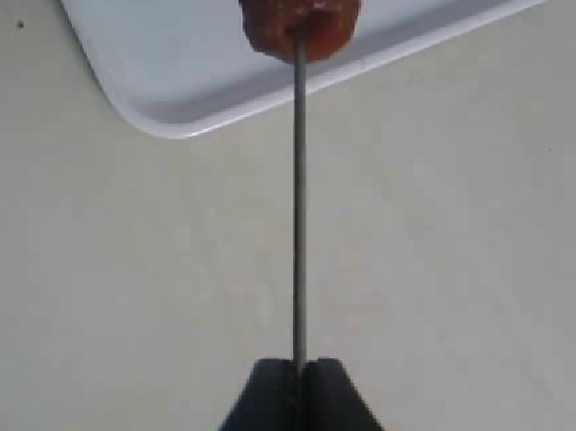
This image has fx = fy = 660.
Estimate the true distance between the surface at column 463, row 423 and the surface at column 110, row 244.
Approximately 17.4 cm.
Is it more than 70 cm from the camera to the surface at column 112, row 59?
No.
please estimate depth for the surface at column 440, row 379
Approximately 29.5 cm.
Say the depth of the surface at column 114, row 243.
Approximately 27.8 cm.
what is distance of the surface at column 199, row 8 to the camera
Approximately 30.5 cm.
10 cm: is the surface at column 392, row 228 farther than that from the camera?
Yes.
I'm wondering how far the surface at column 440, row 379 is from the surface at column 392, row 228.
Approximately 7.1 cm.
